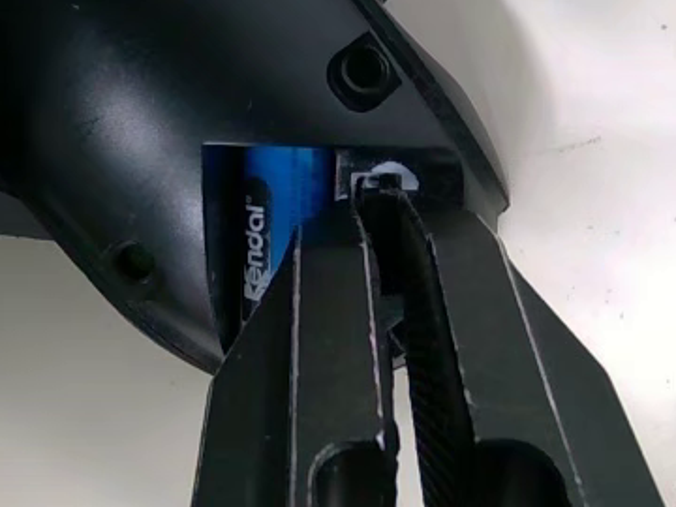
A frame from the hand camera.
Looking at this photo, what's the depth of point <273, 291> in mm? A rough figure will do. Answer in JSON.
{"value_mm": 81}
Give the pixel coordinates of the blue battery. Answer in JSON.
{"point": [265, 222]}
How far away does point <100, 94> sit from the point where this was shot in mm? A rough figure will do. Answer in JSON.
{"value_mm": 96}
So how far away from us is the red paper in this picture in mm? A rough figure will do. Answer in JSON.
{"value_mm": null}
